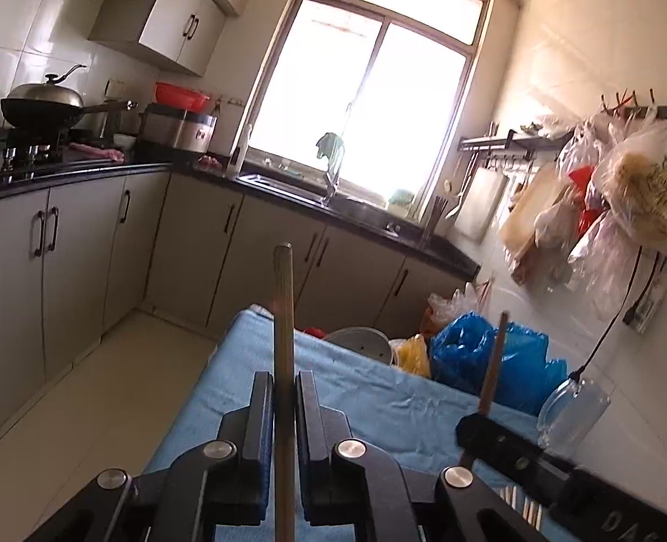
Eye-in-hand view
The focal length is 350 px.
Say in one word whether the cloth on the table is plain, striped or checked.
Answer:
Plain
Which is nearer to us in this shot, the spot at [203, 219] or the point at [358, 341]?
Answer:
The point at [358, 341], I think.
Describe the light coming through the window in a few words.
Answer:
Very bright and overexposed
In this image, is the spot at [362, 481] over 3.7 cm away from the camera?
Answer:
yes
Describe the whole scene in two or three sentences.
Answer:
A tilted view of a kitchen shows pale cabinets with dark countertops, a stove with a lidded wok on the left, and a sink beneath a bright window. In front is a table with a blue cover, with blue and yellow plastic bags at its far side and more bags hanging on the right wall. A dark gripper in the foreground holds an upright wooden stick.
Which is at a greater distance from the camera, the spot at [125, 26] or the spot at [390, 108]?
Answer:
The more distant is the spot at [390, 108].
